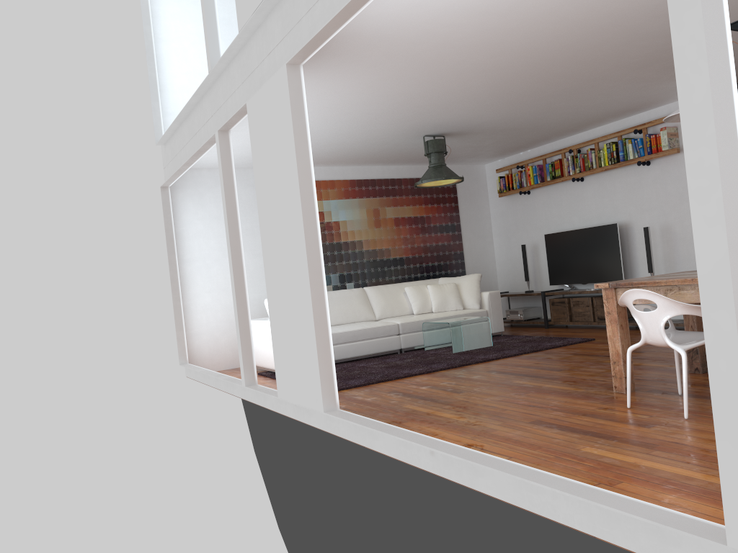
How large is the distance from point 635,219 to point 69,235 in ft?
23.4

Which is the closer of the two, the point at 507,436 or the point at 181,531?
the point at 507,436

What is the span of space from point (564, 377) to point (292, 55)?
3123 mm

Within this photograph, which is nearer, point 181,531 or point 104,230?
point 181,531

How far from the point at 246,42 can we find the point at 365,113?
1682mm

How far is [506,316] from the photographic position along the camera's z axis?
9881 mm

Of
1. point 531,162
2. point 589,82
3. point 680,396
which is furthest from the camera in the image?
point 531,162

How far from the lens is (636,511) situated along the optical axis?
187 centimetres

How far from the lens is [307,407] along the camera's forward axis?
13.2 feet

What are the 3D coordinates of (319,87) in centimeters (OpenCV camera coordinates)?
(-40, -152, 515)

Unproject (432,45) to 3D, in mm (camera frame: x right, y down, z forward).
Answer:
(441, -1617, 4473)

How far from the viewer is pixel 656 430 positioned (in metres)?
3.27

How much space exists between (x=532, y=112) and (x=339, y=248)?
3.17m

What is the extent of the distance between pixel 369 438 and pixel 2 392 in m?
5.55

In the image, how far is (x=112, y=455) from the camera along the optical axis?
25.5 feet

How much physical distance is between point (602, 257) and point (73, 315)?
6.72 metres

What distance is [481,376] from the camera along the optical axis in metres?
5.41

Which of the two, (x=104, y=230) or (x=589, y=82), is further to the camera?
(x=104, y=230)

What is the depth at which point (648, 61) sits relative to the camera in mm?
5416

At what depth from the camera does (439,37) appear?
434 cm

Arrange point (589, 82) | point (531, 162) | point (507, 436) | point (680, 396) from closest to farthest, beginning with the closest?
point (507, 436), point (680, 396), point (589, 82), point (531, 162)

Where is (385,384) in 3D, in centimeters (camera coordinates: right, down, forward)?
(15, 94, 557)

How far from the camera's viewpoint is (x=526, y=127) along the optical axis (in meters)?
7.52
